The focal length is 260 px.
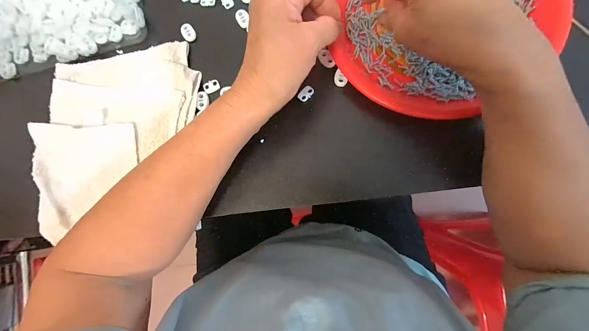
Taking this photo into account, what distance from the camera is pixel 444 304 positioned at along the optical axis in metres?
0.250

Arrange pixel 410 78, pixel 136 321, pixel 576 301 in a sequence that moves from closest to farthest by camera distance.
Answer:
pixel 576 301, pixel 136 321, pixel 410 78

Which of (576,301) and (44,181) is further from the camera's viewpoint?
(44,181)

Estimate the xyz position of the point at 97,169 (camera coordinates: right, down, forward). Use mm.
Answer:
(-220, 4, 290)

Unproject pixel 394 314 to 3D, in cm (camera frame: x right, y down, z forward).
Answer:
(8.5, 12.6, 22.0)

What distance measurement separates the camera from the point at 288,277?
0.920 feet

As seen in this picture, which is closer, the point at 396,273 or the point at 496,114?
the point at 496,114

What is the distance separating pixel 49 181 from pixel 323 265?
0.326 m

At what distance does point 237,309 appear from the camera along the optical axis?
0.238 metres

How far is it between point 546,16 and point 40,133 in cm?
55.2

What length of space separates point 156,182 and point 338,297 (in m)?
0.191

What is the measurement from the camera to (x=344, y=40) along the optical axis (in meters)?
0.285

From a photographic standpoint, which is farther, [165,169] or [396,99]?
[396,99]

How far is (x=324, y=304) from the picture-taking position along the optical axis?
0.761 feet

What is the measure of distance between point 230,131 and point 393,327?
20.7cm

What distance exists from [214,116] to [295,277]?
0.185 m

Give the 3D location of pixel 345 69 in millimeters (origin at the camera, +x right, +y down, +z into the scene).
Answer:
(53, -100, 271)

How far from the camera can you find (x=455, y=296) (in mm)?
608

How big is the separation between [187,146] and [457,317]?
285mm

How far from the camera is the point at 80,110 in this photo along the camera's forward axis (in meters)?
0.302

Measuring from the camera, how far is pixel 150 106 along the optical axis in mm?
297

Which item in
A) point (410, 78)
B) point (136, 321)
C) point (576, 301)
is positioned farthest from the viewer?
point (410, 78)

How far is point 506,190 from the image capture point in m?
0.226
